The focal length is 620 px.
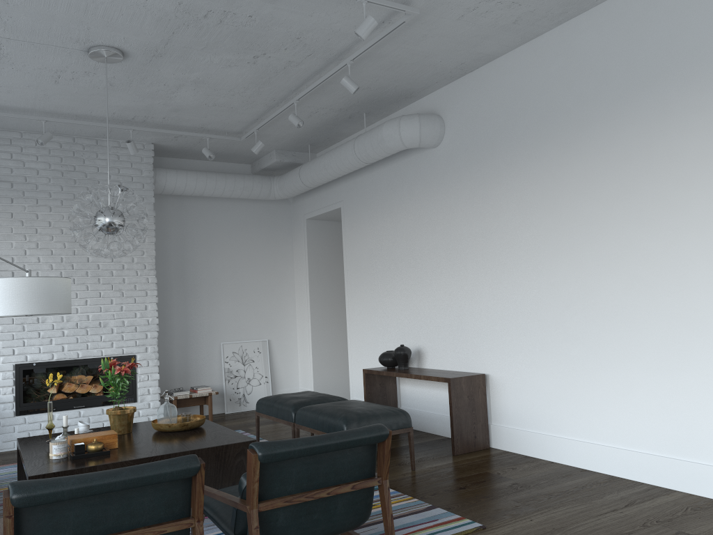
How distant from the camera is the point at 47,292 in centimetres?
331

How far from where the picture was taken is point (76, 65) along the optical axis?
191 inches

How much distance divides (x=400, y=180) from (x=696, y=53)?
10.1 feet

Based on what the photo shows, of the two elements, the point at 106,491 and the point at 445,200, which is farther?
the point at 445,200

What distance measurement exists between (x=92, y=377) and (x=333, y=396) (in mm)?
2821

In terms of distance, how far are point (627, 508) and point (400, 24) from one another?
336cm

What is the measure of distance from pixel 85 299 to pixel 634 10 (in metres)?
5.68

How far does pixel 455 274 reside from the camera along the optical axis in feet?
18.3

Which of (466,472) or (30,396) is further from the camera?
(30,396)

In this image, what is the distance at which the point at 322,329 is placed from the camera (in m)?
8.16

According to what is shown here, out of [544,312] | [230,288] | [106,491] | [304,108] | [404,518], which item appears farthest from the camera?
[230,288]

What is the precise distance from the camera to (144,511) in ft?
7.38

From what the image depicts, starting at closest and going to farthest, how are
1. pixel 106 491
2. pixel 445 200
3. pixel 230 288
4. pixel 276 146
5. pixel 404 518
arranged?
1. pixel 106 491
2. pixel 404 518
3. pixel 445 200
4. pixel 276 146
5. pixel 230 288

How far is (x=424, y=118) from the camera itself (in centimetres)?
565

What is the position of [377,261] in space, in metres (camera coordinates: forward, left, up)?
(6.69, -0.23, 0.06)

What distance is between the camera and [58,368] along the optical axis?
6.36 meters

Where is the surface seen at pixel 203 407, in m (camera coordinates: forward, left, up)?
(7.66, 1.90, -1.74)

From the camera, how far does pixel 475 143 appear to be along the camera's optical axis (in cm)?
535

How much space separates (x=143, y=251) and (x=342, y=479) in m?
4.92

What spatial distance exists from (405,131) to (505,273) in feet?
5.30

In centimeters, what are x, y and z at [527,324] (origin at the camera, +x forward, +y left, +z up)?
(485, -134, -45)

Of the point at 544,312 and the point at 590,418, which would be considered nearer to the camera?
the point at 590,418

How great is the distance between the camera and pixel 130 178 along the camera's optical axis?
6.87 meters
